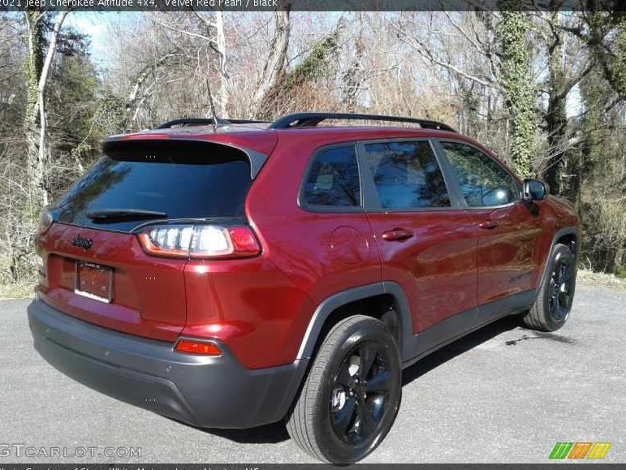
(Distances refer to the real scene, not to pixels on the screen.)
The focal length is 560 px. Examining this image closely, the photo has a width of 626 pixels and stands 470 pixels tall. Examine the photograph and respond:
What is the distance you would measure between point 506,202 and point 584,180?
68.6 feet

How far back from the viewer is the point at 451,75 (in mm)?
25202

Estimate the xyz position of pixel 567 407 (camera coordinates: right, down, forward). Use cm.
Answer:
(172, 116, 380)

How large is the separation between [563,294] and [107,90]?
872 inches

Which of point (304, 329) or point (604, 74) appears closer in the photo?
point (304, 329)

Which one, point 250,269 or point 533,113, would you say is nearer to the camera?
point 250,269

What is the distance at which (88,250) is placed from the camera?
9.29ft

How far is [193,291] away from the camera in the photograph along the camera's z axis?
2464mm

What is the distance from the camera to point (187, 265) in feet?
8.09

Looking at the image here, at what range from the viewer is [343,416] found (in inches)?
118

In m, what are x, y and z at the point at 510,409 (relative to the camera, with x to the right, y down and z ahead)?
(1.31, 1.16, 3.74)

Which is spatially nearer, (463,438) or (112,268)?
(112,268)

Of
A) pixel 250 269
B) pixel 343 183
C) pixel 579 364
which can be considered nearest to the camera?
pixel 250 269

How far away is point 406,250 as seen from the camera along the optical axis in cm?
335

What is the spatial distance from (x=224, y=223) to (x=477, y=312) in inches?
93.5

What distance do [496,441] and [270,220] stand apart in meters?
1.93

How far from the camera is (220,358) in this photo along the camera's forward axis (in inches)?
97.1

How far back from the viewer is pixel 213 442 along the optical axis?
325 cm

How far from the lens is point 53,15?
67.7ft

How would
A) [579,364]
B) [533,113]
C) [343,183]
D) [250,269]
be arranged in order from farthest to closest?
[533,113] → [579,364] → [343,183] → [250,269]

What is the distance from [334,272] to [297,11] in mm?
20327

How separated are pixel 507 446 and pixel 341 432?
3.41ft

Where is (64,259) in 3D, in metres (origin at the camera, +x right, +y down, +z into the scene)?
(-1.36, 0.13, 3.06)
